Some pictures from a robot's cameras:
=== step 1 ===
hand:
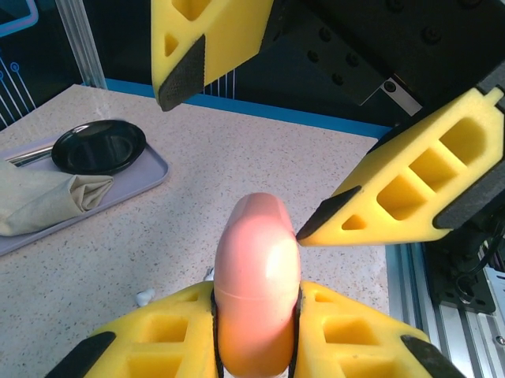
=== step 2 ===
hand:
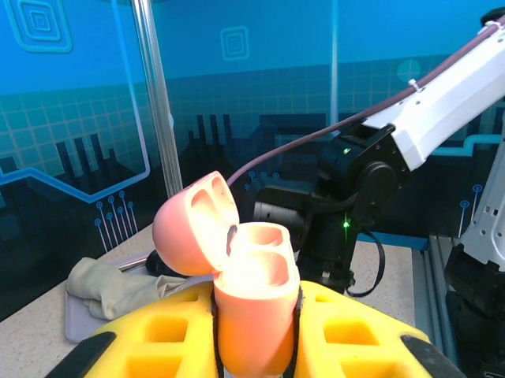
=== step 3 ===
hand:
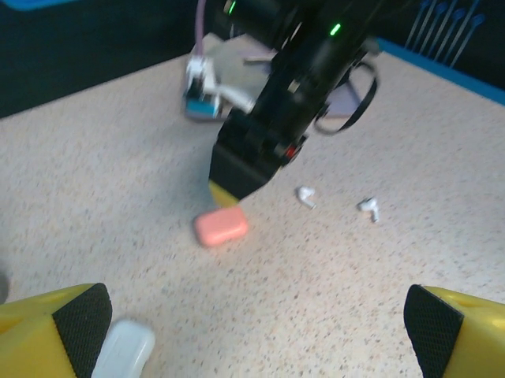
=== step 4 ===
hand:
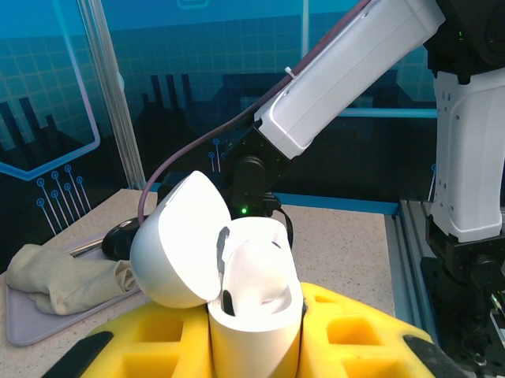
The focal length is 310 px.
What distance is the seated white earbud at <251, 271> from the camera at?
Approximately 2.8 inches.

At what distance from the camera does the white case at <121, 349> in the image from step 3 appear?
About 10.5 inches.

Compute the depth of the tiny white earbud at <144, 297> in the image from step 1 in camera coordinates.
13.5 inches, roughly.

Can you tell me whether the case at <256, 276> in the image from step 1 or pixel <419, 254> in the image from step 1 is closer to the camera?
The case at <256, 276> in the image from step 1 is nearer the lens.

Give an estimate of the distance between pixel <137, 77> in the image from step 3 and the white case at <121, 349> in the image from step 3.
Close to 19.2 inches.

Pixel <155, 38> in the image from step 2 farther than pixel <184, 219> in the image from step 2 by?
30.5 inches, approximately.

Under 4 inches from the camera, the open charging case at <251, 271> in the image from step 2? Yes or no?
Yes.

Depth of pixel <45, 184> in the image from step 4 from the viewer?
Roughly 26.1 inches.

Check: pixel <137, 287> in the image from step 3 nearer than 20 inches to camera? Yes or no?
Yes.

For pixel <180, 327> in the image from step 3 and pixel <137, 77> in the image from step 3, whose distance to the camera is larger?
Pixel <137, 77> in the image from step 3, it's more distant.

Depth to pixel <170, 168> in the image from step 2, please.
The camera is 37.6 inches from pixel <170, 168> in the image from step 2.

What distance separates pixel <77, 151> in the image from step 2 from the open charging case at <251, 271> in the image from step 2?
29.4 inches or so.

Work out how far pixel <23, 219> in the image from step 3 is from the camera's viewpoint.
Roughly 14.7 inches from the viewpoint.

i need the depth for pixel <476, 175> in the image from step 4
It's about 12.9 inches away.

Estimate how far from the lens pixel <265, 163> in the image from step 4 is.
Depth: 12.2 inches.

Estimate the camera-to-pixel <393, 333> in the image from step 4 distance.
It's 2.4 inches away.

